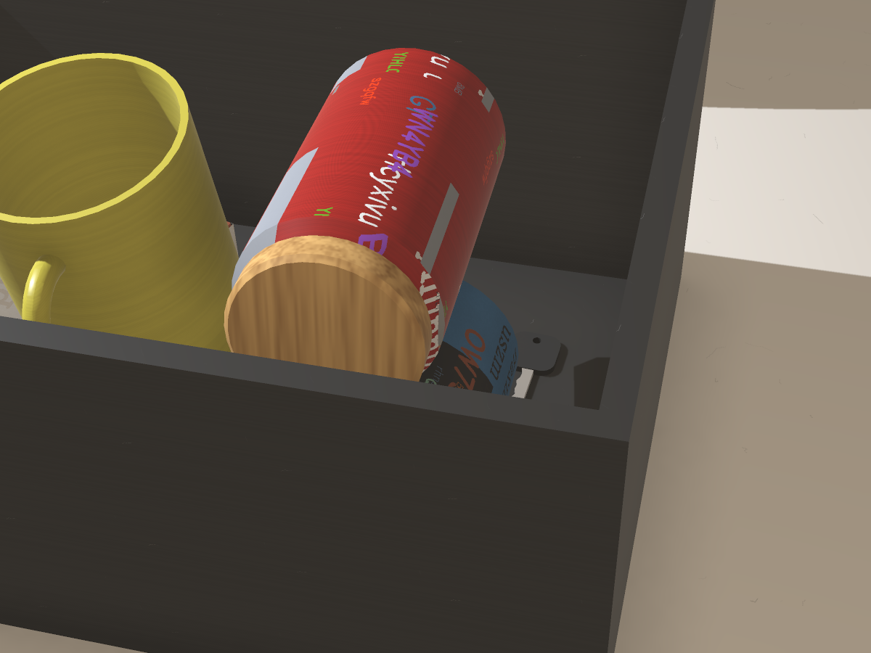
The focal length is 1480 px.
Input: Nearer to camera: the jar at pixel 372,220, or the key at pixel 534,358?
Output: the jar
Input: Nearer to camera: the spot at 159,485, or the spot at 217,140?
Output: the spot at 159,485
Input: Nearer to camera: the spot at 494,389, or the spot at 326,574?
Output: the spot at 326,574
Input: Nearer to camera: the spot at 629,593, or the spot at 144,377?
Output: the spot at 144,377
